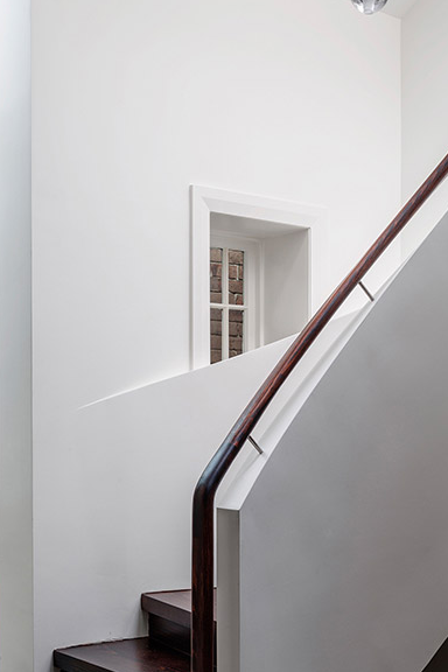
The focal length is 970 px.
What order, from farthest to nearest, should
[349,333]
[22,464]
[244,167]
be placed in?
[244,167] > [22,464] > [349,333]

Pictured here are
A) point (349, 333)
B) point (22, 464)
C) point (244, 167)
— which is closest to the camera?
point (349, 333)

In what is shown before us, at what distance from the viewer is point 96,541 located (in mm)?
4429

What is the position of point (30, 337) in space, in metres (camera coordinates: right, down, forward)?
(-0.85, 0.01, 4.33)

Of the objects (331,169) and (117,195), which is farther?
(331,169)

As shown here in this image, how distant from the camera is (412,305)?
368 cm

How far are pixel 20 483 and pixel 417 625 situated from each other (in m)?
1.84

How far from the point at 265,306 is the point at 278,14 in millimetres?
1606

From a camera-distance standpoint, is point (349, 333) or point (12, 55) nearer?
point (349, 333)

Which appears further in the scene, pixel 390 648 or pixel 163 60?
pixel 163 60

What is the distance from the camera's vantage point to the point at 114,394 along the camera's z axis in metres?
4.54

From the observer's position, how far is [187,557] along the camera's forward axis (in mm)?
4689

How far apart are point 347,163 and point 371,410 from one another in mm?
2381

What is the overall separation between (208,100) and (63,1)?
88 centimetres

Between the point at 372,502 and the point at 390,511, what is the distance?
9 centimetres

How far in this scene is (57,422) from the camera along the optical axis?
14.3 ft

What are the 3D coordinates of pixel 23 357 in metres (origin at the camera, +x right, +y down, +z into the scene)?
(-0.89, 0.10, 4.38)

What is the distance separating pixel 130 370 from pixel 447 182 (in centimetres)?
223

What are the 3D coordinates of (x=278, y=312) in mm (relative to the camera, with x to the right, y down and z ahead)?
(311, -137, 5576)

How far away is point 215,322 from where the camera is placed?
5.47m

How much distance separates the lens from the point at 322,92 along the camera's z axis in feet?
18.1

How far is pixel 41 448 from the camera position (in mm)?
4313

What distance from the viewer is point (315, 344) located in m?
4.73
